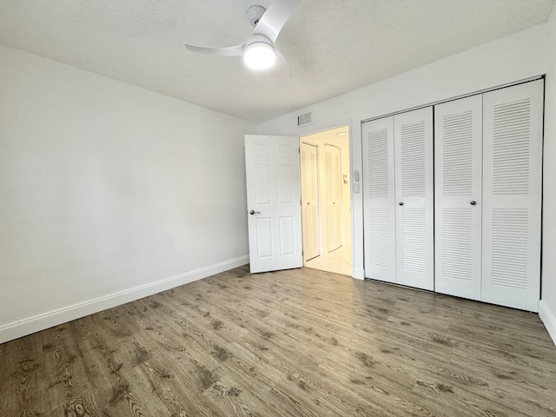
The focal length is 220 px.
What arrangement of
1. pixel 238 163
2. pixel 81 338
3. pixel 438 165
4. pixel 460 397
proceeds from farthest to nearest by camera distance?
1. pixel 238 163
2. pixel 438 165
3. pixel 81 338
4. pixel 460 397

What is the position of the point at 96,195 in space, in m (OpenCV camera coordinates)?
(-1.92, -0.14, 2.33)

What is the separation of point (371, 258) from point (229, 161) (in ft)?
8.56

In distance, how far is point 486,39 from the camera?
197 centimetres

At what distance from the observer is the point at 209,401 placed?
1.24 meters

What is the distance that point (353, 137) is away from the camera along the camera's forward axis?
9.50 ft

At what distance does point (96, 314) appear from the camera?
7.47 ft

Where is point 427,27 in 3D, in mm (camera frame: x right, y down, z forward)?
(1226, -1482, 1800)

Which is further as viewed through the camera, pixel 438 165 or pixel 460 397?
pixel 438 165

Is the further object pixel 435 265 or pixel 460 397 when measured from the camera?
pixel 435 265

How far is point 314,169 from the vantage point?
3975 millimetres

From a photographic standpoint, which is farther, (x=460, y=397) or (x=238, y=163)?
(x=238, y=163)

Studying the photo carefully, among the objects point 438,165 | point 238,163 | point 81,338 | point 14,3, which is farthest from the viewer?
point 238,163

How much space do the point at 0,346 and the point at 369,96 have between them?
14.3ft

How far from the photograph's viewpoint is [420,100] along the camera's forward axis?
2.38 m

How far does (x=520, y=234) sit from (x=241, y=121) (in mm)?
3819

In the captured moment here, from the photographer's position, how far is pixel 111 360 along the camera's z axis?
5.21 ft

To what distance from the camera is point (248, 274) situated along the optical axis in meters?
3.39

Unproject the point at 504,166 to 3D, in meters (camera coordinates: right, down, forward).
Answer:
(2.09, -0.39, 2.03)

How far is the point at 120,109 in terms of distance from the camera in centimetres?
250

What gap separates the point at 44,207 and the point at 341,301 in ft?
9.97

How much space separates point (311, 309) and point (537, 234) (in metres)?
2.10

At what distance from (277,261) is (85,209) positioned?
2480mm
